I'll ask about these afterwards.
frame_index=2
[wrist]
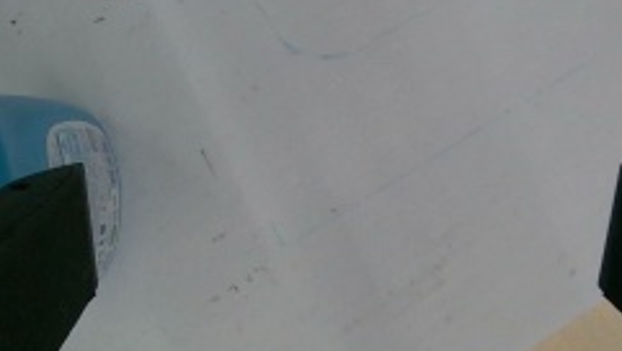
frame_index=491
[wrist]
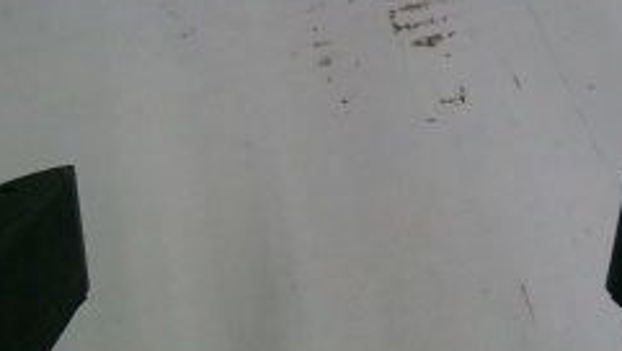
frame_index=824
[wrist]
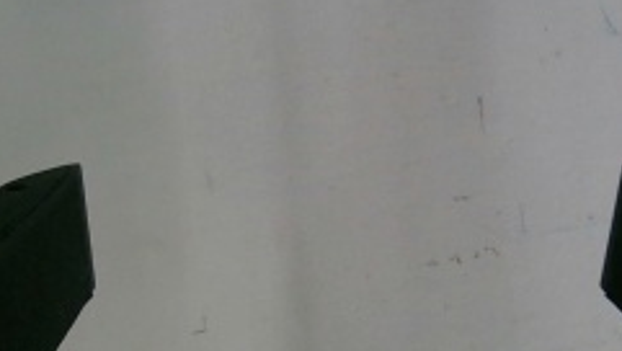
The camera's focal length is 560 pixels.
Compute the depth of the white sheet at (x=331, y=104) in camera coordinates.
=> 246 mm
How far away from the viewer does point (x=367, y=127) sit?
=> 248 mm
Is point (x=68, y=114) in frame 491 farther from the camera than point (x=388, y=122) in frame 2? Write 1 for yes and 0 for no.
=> 0
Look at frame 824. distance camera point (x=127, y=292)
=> 241 mm
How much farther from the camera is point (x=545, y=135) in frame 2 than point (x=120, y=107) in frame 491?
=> 76 mm
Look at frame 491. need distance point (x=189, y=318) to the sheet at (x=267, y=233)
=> 46 mm
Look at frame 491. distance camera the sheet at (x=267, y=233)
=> 236 mm
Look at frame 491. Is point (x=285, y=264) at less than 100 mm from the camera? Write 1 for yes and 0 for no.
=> 0
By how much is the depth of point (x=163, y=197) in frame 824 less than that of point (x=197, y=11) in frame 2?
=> 46 mm
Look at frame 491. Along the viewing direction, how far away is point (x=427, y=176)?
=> 254 mm
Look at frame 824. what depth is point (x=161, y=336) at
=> 244 mm
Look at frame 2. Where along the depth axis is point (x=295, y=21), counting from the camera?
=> 295 mm
